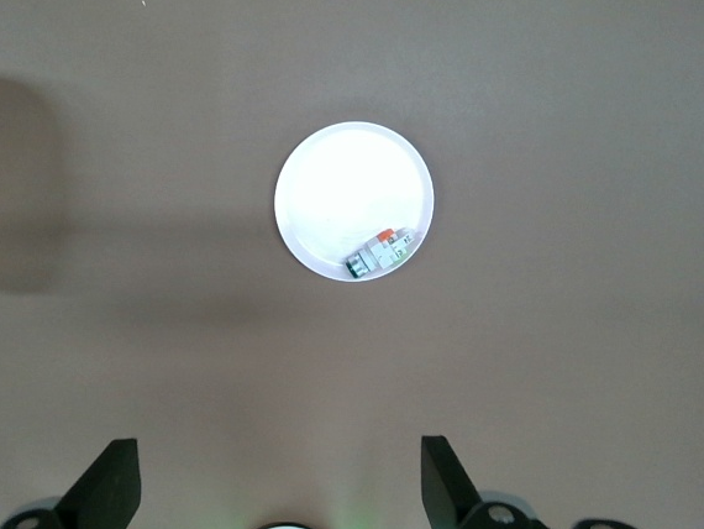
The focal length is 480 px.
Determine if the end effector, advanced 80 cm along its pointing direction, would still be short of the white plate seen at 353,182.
No.
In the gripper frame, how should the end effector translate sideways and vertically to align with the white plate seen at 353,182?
Go 65 mm right and 116 mm up.
